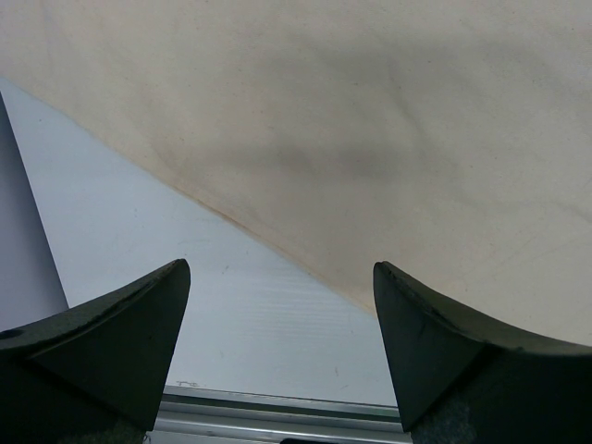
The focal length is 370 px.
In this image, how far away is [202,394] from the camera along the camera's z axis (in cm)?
32.9

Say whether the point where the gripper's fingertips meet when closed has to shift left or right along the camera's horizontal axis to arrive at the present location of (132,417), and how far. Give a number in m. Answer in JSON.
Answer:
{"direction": "left", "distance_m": 0.039}

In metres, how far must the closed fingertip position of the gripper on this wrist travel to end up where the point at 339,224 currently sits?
0.10

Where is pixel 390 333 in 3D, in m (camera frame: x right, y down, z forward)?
(0.033, 0.036, 0.122)

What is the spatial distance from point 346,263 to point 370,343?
2.88 inches

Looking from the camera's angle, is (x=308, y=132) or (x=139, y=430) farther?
(x=308, y=132)

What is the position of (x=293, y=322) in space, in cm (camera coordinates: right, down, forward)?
(0.0, 7.4, 28.1)

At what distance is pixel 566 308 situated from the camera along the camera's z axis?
0.24 meters

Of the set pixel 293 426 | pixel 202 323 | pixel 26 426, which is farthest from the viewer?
pixel 293 426

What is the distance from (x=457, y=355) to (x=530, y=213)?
0.627ft

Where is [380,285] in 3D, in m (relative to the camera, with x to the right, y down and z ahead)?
(0.033, 0.022, 0.138)

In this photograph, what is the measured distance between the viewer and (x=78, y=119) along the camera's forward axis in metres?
0.24

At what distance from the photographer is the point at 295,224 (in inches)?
9.74

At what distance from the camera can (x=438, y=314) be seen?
0.291 ft

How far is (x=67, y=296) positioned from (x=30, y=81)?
0.17m

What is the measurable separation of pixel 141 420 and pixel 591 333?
0.29 meters

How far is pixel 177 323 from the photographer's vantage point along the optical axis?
0.440ft

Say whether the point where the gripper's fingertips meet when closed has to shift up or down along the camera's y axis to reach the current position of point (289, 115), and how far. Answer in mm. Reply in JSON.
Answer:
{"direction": "up", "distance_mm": 84}

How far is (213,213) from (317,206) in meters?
0.07

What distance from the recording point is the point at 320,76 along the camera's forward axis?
0.21 metres

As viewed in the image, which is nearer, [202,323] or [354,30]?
[354,30]

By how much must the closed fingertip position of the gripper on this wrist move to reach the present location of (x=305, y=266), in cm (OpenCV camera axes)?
(1.3, 1.2, 11.0)

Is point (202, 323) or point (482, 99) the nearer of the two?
point (482, 99)

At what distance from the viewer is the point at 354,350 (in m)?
0.28

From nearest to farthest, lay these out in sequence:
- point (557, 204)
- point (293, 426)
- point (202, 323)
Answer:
point (557, 204), point (202, 323), point (293, 426)

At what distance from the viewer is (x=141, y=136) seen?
0.776ft

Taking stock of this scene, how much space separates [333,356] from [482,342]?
237mm
